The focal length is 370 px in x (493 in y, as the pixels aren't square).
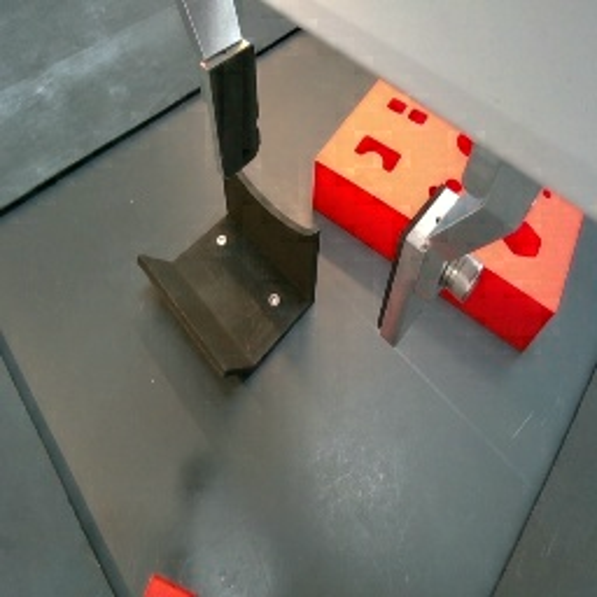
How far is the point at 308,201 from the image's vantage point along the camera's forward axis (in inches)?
15.88

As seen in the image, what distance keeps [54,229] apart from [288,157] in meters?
0.26

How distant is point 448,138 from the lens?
0.38m

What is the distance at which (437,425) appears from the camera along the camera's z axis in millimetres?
294

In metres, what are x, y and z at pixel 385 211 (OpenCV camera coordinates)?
(0.088, -0.061, 0.339)

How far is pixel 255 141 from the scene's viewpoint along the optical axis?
0.578 ft

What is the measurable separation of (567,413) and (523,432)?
0.143ft

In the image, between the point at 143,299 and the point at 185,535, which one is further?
the point at 143,299

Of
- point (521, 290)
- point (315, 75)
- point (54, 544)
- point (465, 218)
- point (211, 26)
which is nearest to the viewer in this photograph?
point (465, 218)

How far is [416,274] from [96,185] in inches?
16.02

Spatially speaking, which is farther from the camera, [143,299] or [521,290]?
[143,299]

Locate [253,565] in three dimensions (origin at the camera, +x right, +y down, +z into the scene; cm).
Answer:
(-2.7, 13.8, 25.0)

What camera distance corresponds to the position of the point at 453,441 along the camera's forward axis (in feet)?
0.95

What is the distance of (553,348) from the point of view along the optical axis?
0.33 meters

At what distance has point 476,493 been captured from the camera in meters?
0.27

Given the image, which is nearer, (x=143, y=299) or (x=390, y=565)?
(x=390, y=565)

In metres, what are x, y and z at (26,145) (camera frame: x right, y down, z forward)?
(-0.289, -0.125, 0.393)

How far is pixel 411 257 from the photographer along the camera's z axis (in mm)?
109

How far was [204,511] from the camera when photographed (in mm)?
264

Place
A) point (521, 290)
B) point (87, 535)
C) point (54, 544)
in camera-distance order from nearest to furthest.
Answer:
1. point (54, 544)
2. point (87, 535)
3. point (521, 290)

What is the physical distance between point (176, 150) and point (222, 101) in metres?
0.31

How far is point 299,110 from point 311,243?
9.36 inches
